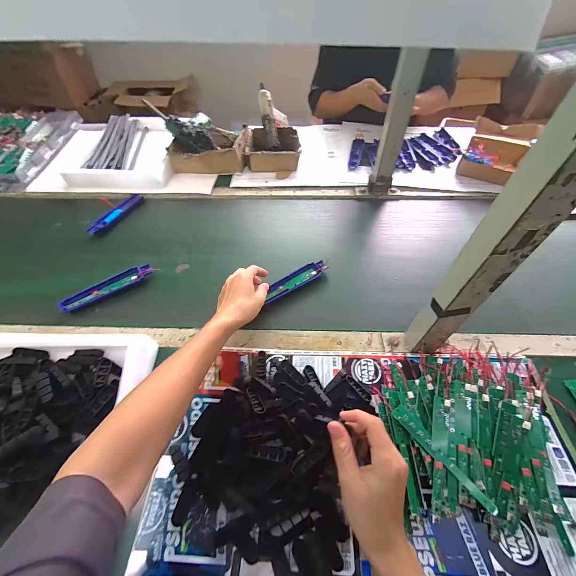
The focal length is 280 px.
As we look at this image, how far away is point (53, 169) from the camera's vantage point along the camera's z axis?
0.896 m

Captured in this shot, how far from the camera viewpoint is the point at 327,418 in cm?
33.8

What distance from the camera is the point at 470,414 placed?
1.194 ft

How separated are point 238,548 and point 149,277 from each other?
48.7cm

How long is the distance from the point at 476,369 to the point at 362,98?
0.900 m

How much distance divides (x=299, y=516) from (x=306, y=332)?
25.9 cm

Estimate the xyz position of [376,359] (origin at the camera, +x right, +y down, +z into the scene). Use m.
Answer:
(0.146, 0.118, 0.453)

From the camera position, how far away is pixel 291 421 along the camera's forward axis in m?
0.376

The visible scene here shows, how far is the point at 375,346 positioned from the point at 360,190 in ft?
1.534

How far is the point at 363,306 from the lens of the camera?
1.791ft

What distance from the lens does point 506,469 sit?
340mm

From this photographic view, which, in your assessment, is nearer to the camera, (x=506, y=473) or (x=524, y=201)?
(x=524, y=201)

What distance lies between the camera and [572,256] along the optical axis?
703 mm

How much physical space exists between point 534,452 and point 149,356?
55.7 centimetres

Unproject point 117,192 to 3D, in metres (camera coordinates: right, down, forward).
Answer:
(-0.505, -0.282, 0.818)

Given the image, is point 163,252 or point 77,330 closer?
point 77,330

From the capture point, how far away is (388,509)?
0.269 metres

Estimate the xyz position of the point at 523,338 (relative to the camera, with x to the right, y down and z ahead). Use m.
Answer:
(0.407, 0.088, 0.476)

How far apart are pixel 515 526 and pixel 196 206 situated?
2.728 feet

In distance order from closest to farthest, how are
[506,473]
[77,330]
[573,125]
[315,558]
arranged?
[573,125]
[315,558]
[506,473]
[77,330]

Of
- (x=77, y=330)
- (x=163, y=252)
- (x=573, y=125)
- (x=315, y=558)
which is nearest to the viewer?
(x=573, y=125)

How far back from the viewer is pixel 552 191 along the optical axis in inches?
8.66

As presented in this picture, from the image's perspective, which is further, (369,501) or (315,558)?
(315,558)
